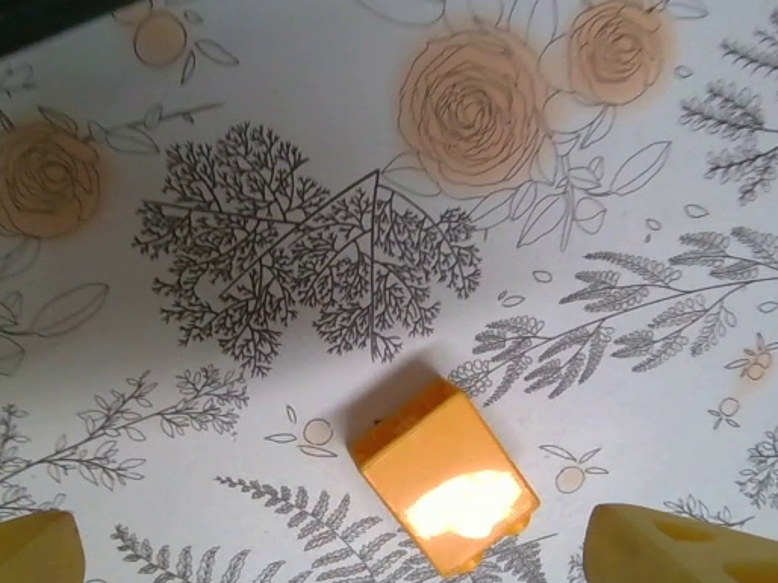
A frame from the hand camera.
<question>Still short of the yellow brick at pixel 432,461 after the jaws advance 2.3 centimeters straight ahead?
[A] No [B] Yes</question>
<answer>B</answer>
<question>What direction, left or right, puts the gripper in line with the yellow brick at pixel 432,461?
[A] left [B] right</question>
<answer>B</answer>
